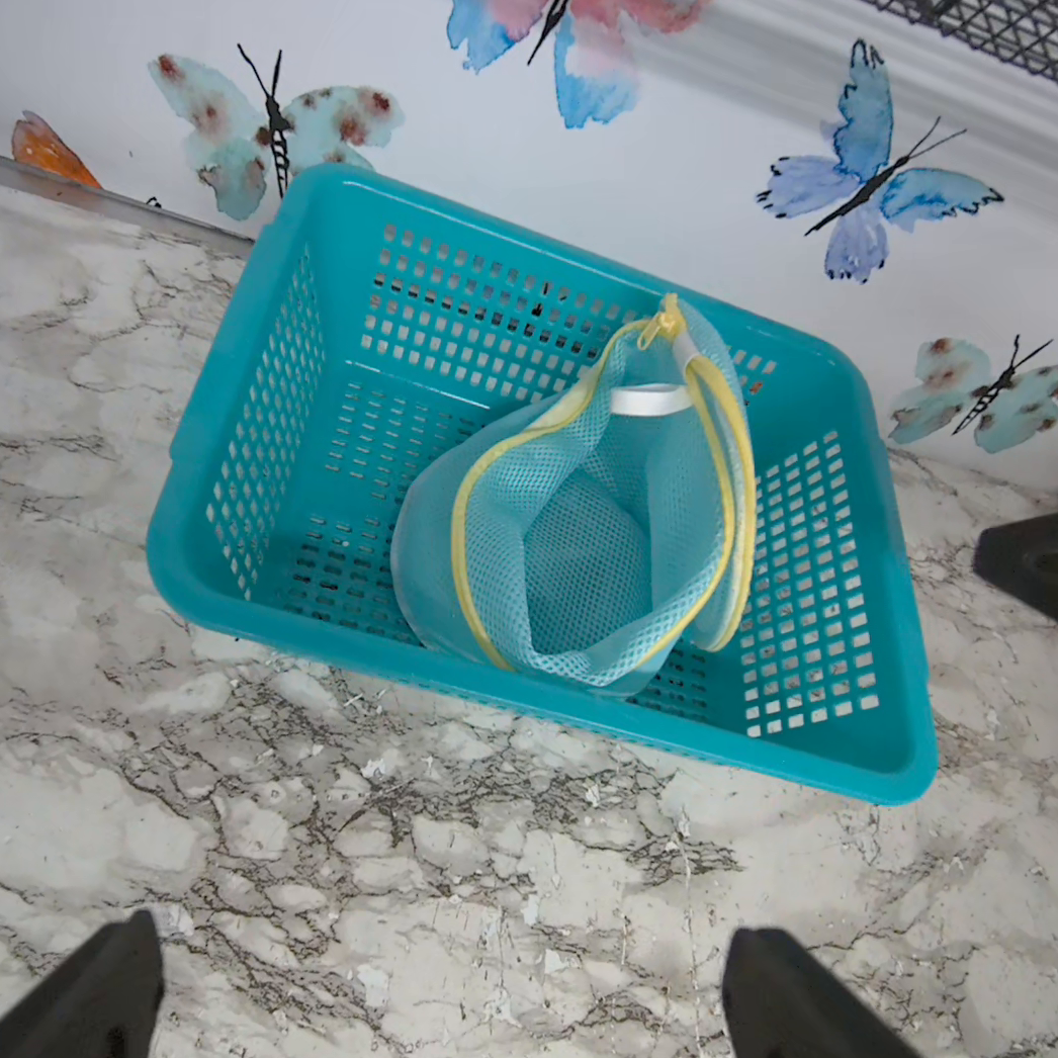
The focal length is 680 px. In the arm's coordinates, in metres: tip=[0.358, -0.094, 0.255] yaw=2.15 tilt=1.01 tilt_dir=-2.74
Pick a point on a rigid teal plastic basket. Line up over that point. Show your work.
Rigid teal plastic basket: pixel (414, 314)
Where the gripper would land: (289, 977)
Gap right in the image: about 0.035 m
Gap up in the image: about 0.332 m
Image right, in the arm's axes = (cos(yaw), sin(yaw)) = (cos(2.15), sin(2.15)) = (-0.547, 0.837)
Image up, in the arm's axes = (-sin(yaw), cos(yaw)) = (-0.837, -0.547)
Move = gap right * image right + gap up * image up = 0.035 * (-0.547, 0.837) + 0.332 * (-0.837, -0.547) = (-0.297, -0.152) m
Target = tip + move = (0.358, -0.094) + (-0.297, -0.152) = (0.061, -0.246) m
Length of the move = sqrt((-0.297)^2 + (-0.152)^2) = 0.334 m
Lined up before the move (within 0.02 m)? 0.334 >= 0.02, so no
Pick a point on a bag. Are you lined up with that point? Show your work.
Bag: pixel (576, 528)
Where the gripper would land: (289, 977)
Gap right in the image: about 0.149 m
Gap up in the image: about 0.228 m
Image right, in the arm's axes = (cos(yaw), sin(yaw)) = (cos(2.15), sin(2.15)) = (-0.547, 0.837)
Image up, in the arm's axes = (-sin(yaw), cos(yaw)) = (-0.837, -0.547)
Move = gap right * image right + gap up * image up = 0.149 * (-0.547, 0.837) + 0.228 * (-0.837, -0.547) = (-0.272, 0.000) m
Target = tip + move = (0.358, -0.094) + (-0.272, 0.000) = (0.086, -0.094) m
Length of the move = sqrt((-0.272)^2 + 0.000^2) = 0.272 m
Lined up (within 0.02 m)? 0.272 >= 0.02, so no
